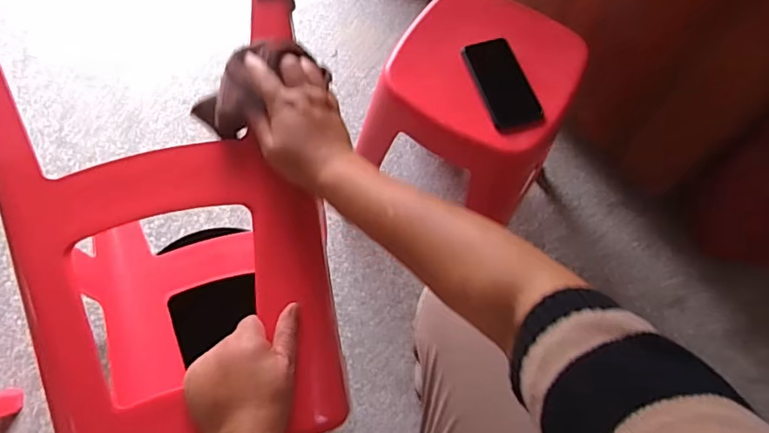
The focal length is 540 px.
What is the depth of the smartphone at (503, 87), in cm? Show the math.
Edges: (482, 41), (525, 131)
Physical span across the view: about 15.7 cm
Span in pixels = sqrt((525 - 482)^2 + (131 - 41)^2) = 100 px
Depth = focal length * physical span / span in pixels = 540 * 15.7 / 100 = 84.8 cm
